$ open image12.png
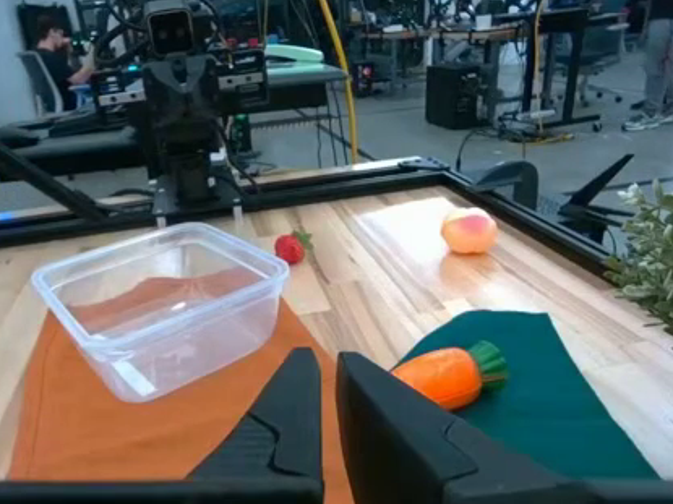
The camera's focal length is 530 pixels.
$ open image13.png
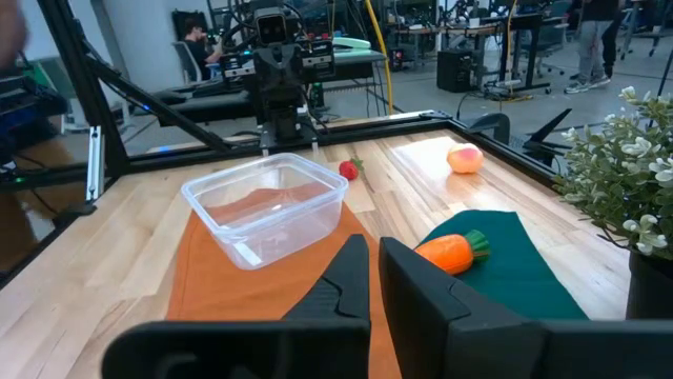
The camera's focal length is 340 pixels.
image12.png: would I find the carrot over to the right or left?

Right.

